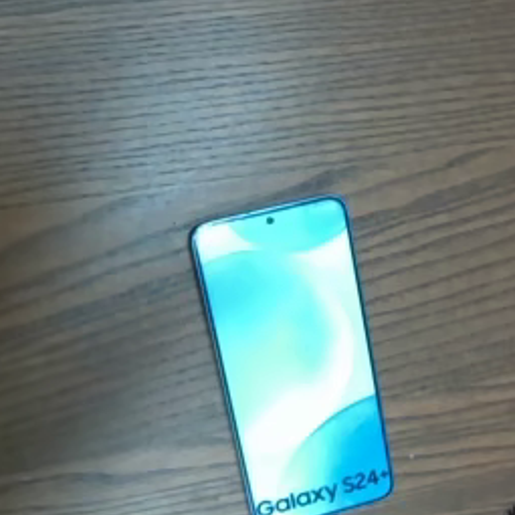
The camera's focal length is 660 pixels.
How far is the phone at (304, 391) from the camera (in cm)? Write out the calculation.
Physical span ≈ 15.6 cm
Edges: (265, 211), (332, 514)
Span in the image = √((332 - 265)² + (514 - 211)²) = 310 px
Distance from the camera = focal length × physical span / span in the image = 660 × 15.6 / 310 = 33.2 cm
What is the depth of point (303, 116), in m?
0.31
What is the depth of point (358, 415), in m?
0.33
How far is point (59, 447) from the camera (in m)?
0.31
